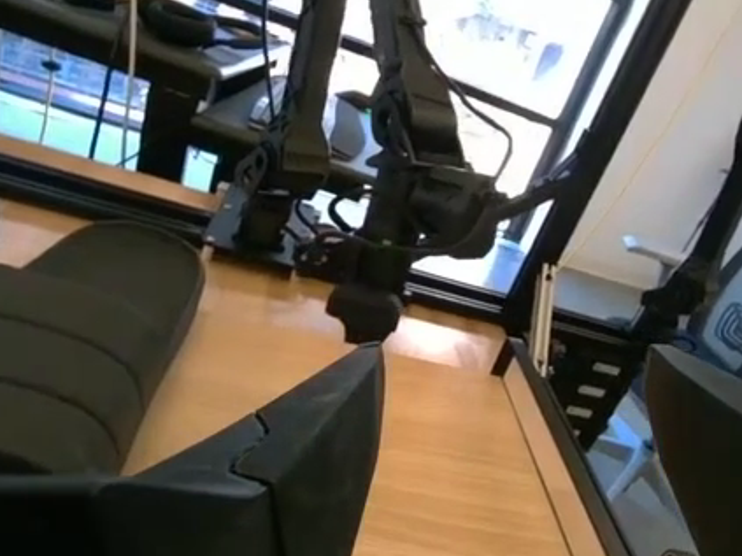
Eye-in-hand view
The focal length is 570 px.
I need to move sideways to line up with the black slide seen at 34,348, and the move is 155 mm to the left.
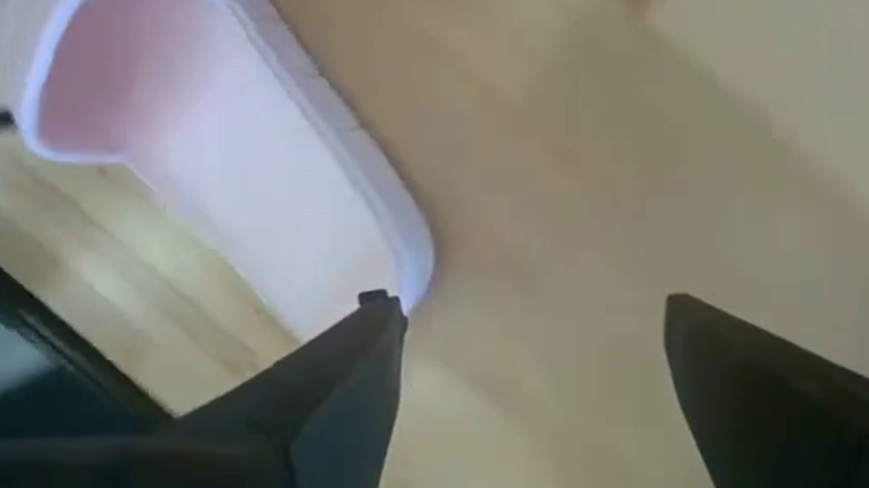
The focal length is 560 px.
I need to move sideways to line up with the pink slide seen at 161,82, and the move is 147 mm to the left.
